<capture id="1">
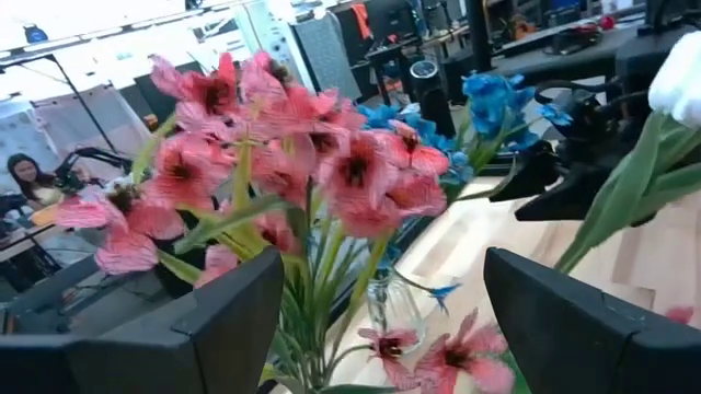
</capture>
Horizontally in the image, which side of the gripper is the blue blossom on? right
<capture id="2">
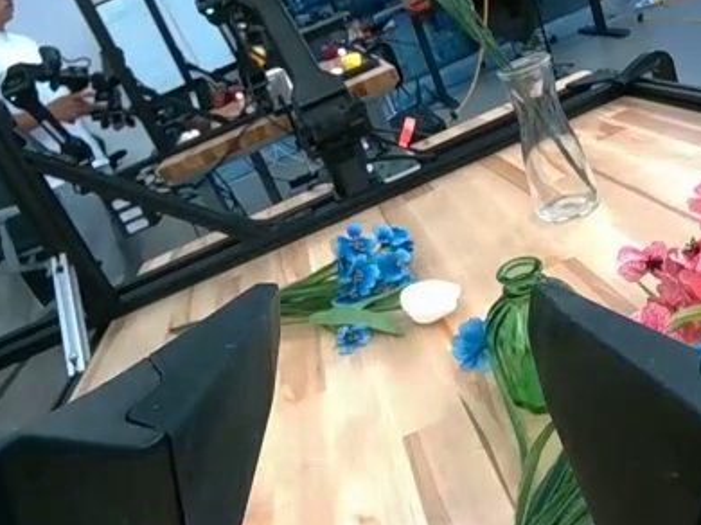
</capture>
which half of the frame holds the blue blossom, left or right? right
